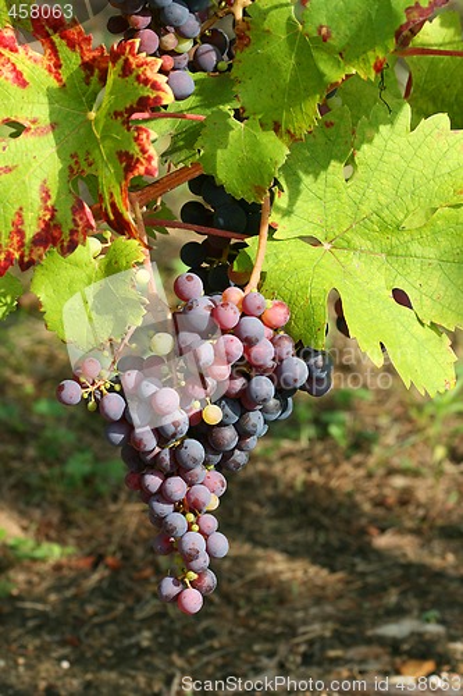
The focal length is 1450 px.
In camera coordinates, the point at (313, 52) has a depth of 72.8 cm.
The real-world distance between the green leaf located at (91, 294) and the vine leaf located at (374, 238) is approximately 15.8 cm.
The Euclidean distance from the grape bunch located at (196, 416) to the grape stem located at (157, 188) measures 12.9 cm.
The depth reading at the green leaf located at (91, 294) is 75.0 cm.
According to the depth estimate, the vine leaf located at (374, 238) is 78.9 cm from the camera.
